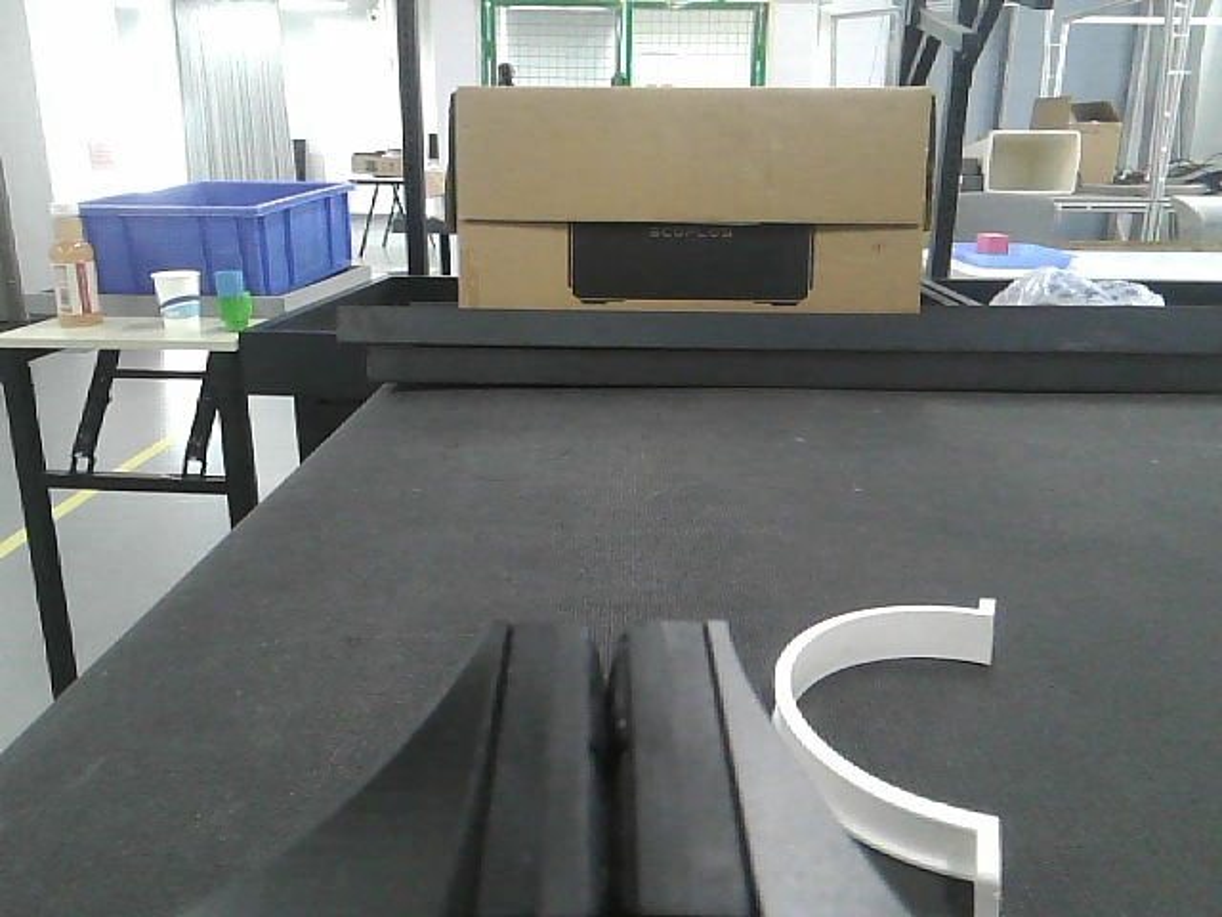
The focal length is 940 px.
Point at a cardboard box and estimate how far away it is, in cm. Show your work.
Position in the image: (604, 199)
Edge pixels: (455, 200), (925, 200)
Size in pixels = 925 - 455 = 470 px
Actual size: about 46.2 cm
Distance from the camera = focal length * actual size / size in pixels = 940 * 46.2 / 470 = 92.4 cm
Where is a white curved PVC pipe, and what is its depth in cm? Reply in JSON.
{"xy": [944, 839], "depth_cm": 31.0}
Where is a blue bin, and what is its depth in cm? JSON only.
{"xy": [281, 234], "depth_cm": 150.5}
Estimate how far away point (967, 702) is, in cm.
41.6
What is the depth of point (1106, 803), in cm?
35.1
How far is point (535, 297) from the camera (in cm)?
93.1
